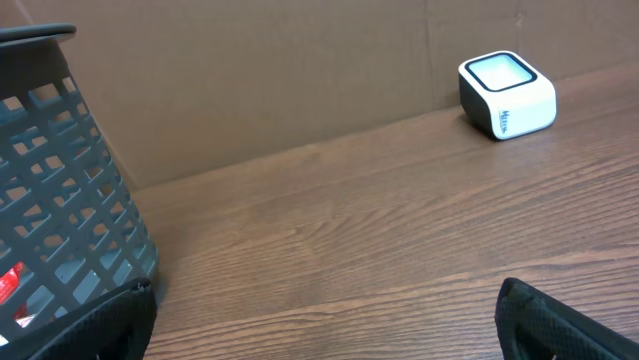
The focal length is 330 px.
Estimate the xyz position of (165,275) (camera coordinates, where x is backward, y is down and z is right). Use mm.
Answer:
(-406, 119, -196)

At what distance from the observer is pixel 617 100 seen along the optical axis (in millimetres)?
458

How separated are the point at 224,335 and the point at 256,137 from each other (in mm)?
423

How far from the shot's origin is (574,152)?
38.6 cm

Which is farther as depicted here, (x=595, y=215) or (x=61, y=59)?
(x=595, y=215)

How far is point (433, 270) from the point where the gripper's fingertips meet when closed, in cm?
23.6

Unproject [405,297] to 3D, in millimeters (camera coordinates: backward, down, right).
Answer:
(-285, 102, 75)

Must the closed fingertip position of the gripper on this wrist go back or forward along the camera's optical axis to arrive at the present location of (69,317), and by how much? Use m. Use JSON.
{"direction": "back", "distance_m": 0.026}

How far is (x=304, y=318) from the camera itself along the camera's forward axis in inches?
11.60

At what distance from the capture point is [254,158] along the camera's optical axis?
26.31 inches

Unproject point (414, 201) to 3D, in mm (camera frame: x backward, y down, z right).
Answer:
(-394, 25, 114)

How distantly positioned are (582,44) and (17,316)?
787mm

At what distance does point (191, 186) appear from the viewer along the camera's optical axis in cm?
62.2

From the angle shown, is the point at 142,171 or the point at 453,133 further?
the point at 142,171

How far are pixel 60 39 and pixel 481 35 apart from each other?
1.886ft

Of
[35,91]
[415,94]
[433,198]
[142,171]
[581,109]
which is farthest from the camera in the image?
[142,171]

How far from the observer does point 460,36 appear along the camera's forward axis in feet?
1.784

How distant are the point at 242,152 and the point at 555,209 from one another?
0.538 metres

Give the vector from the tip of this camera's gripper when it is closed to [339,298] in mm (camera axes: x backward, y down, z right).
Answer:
(-208, 76, 19)

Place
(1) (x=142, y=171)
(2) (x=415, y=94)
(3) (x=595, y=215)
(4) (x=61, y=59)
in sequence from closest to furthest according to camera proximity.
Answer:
(4) (x=61, y=59)
(3) (x=595, y=215)
(2) (x=415, y=94)
(1) (x=142, y=171)

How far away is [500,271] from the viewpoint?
0.917 feet

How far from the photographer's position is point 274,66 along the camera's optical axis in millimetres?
583

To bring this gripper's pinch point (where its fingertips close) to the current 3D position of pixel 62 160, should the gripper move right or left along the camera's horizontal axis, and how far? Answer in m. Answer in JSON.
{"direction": "left", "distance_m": 0.212}

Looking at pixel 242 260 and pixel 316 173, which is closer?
pixel 242 260

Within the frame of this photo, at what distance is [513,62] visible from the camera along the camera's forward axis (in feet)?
1.546

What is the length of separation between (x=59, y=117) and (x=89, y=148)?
3.6 centimetres

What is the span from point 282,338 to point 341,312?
0.057 m
